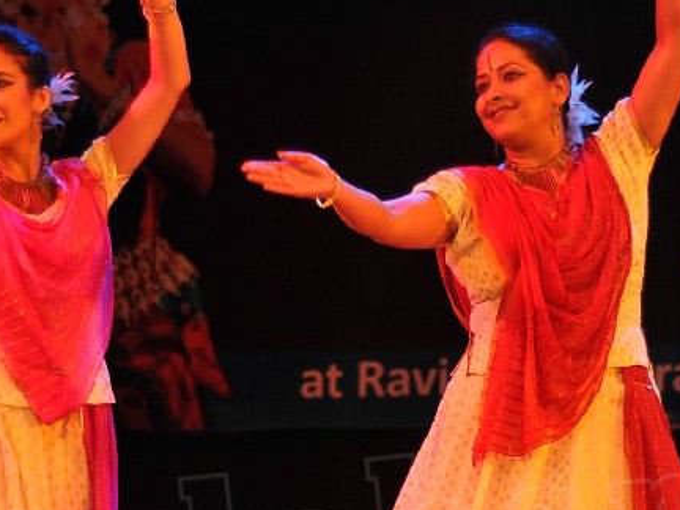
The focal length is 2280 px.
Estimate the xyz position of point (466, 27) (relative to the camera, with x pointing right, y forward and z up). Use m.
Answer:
(0.30, 5.38, 0.54)

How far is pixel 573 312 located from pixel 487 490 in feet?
1.15

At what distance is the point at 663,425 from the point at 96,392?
1.05 metres

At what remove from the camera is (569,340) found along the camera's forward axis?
13.1 feet

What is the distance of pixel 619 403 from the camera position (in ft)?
13.3

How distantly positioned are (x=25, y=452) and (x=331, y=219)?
148 centimetres

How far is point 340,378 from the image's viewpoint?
17.5 feet

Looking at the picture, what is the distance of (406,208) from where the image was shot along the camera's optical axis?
13.1 feet

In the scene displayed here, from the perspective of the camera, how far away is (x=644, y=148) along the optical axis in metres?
4.20

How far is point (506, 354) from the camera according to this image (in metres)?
4.01

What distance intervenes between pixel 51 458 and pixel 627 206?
45.2 inches

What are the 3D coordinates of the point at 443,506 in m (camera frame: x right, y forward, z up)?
(0.18, 4.05, -0.45)

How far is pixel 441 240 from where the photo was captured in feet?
13.4

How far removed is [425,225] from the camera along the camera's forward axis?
4.00m

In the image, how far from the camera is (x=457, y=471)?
13.3ft

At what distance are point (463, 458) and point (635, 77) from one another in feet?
5.03

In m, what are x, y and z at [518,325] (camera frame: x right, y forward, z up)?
(0.32, 4.03, -0.12)
